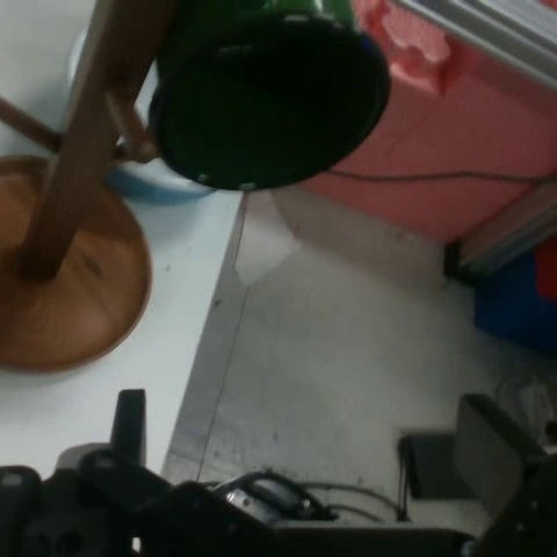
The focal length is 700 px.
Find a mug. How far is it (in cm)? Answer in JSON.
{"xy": [267, 105], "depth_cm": 30.8}
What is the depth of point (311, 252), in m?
1.296
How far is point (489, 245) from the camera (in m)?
1.244
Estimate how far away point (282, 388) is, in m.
1.157
